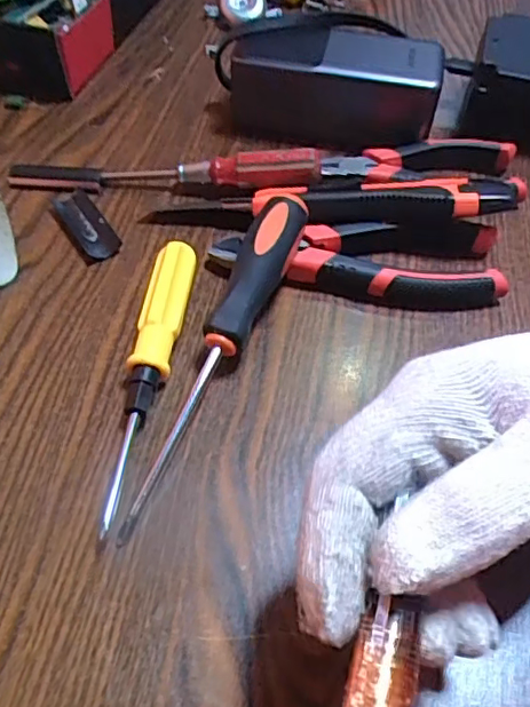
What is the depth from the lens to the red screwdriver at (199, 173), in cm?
38.9
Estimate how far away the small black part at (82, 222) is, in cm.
37.4
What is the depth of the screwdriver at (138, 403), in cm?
31.1
